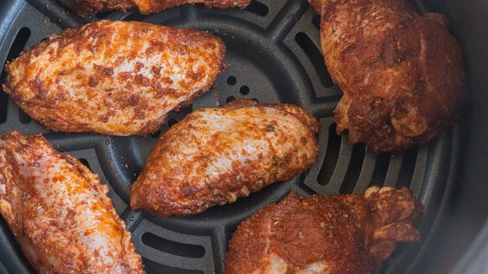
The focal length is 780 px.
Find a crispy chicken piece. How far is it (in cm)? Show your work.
Position in the image: (114, 76)
Edges: (5, 90), (222, 61)
Apparent span = √((222 - 5)² + (90 - 61)²) = 219 px
Physical span ≈ 8.6 cm
Distance = focal length · physical span / apparent span = 780 · 8.6 / 219 = 30.6 cm
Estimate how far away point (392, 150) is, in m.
0.307
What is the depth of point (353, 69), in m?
0.299
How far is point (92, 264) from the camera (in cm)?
28.7
